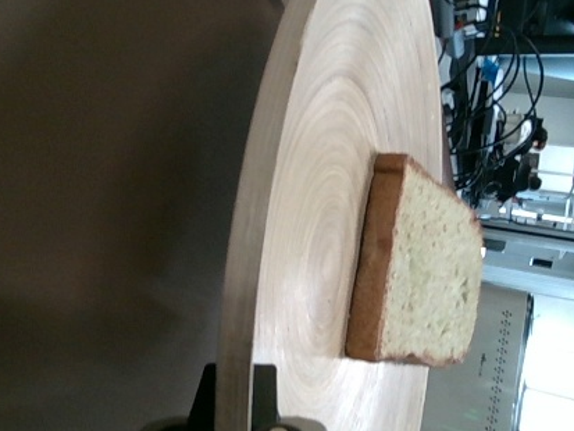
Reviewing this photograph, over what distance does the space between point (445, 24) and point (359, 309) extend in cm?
59.2

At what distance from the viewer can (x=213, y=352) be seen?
0.282m

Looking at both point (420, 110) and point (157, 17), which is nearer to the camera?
point (157, 17)

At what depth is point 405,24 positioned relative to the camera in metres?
0.273

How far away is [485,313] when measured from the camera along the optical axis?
2.548ft

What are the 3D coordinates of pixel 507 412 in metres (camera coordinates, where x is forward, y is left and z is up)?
(0.726, -0.292, -0.260)

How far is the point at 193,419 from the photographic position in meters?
0.131

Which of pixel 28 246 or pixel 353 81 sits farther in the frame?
pixel 353 81

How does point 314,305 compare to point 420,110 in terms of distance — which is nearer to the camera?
point 314,305

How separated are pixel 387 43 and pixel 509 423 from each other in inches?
24.83

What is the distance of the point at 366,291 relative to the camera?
278mm

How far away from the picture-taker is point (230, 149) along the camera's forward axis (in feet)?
0.870

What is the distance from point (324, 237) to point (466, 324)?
0.187m

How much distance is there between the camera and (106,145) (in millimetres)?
187

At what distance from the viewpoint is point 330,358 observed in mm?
257

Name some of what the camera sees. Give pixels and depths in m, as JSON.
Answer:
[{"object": "plate", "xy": [306, 213], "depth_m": 0.226}]

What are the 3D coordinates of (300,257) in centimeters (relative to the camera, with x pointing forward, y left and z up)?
(22.5, -0.6, -1.7)

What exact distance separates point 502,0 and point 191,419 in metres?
1.158
